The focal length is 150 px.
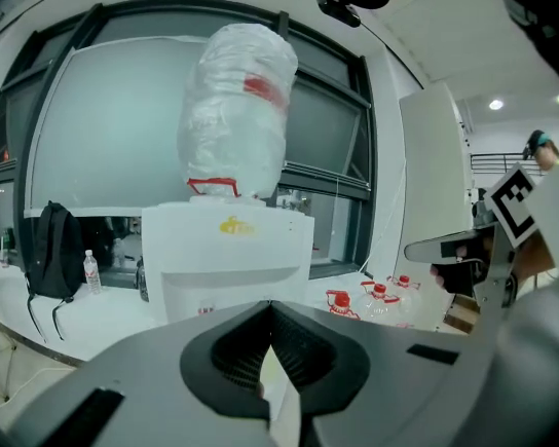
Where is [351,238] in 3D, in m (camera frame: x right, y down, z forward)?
(0.670, 0.142, 1.373)

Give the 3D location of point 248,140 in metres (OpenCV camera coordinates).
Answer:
(-0.054, -0.148, 0.252)

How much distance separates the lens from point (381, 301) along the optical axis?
65.6 cm

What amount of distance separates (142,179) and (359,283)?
1526 millimetres

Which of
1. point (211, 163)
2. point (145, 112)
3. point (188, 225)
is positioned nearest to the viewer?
point (188, 225)

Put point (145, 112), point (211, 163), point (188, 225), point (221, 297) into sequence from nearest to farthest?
point (188, 225)
point (211, 163)
point (221, 297)
point (145, 112)

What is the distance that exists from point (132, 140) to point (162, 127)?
188mm

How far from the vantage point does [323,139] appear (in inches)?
45.13

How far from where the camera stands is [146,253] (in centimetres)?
17.5

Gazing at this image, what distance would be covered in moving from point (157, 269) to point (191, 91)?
13.67 inches

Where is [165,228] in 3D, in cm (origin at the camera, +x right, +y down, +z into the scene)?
(-15.9, 0.7, 18.5)

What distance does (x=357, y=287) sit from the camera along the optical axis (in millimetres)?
926

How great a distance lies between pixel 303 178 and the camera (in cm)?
94.2

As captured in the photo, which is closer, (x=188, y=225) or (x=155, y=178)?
(x=188, y=225)

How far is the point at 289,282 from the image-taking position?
0.313 m

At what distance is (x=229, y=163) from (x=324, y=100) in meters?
1.310

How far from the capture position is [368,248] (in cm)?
122.9

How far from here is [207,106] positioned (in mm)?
225

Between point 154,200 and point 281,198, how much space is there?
77.2 centimetres

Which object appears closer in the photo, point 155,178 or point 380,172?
point 155,178

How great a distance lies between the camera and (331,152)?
121.3 cm

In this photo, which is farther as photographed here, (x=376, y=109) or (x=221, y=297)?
(x=376, y=109)

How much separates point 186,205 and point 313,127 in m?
1.211
